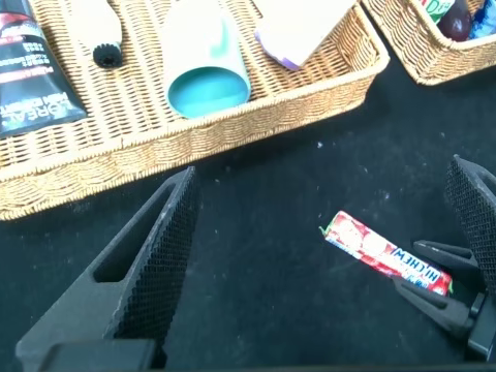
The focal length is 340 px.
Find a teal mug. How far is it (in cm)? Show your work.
Location: (207, 97)
Endpoints: (163, 64), (238, 46)
Apparent span = √((238 − 163)² + (64 − 46)²) = 77 px
True span ≈ 6.8 cm
Depth = focal length × true span ÷ apparent span = 340 × 6.8 ÷ 77 = 30.0 cm
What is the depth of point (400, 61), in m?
0.434
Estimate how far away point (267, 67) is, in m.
0.387
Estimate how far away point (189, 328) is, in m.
0.275
